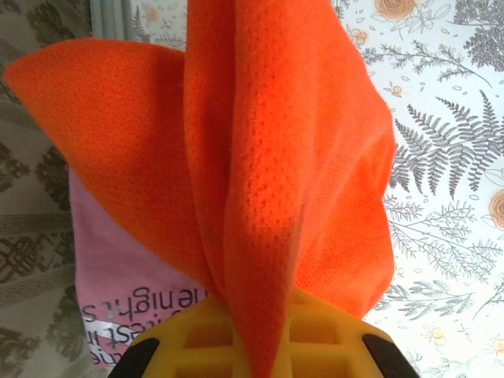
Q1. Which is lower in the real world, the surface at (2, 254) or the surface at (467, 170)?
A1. surface at (467, 170)

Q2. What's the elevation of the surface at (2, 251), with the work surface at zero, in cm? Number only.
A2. 9.1

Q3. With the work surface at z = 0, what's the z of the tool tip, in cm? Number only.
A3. 21.2

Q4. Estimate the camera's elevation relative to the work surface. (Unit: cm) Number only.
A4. 30.7

